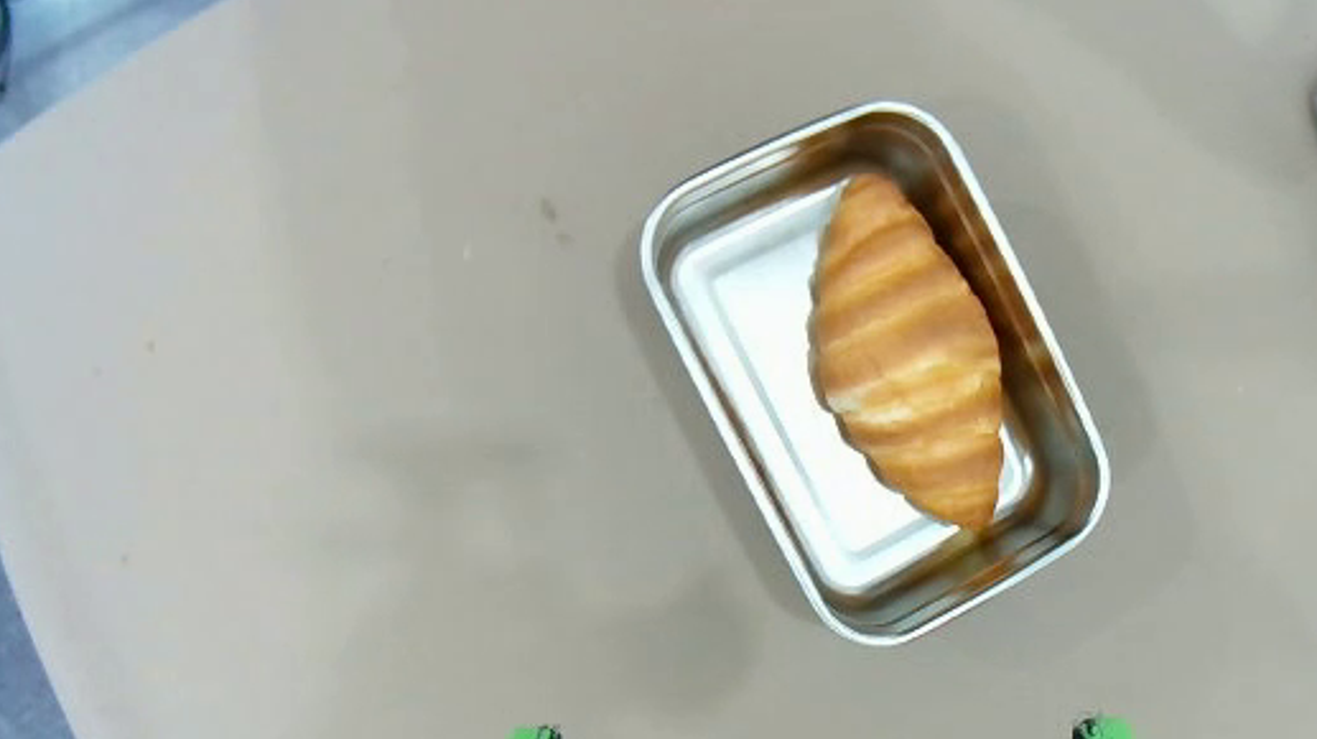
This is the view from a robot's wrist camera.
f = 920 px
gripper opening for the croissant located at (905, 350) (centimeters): 6.8
